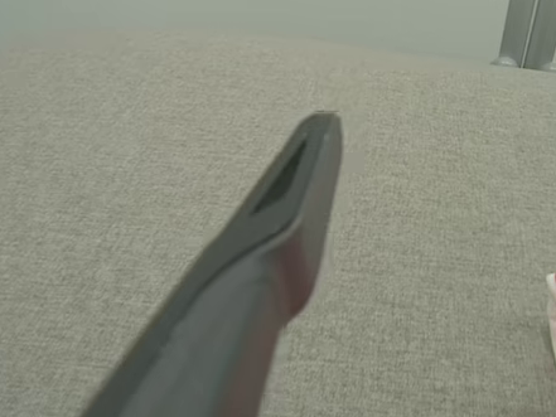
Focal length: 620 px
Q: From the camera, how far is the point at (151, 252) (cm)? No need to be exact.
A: Its depth is about 29 centimeters.
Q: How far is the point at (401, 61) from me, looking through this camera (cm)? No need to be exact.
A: Depth: 45 centimeters.
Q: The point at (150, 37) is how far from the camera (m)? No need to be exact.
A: About 0.49 meters.
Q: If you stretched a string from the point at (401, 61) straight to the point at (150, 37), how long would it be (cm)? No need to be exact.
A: 19 centimeters or so.
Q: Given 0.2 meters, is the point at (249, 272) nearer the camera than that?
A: Yes.
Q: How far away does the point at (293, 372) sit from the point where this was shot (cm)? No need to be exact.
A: Around 24 centimeters.
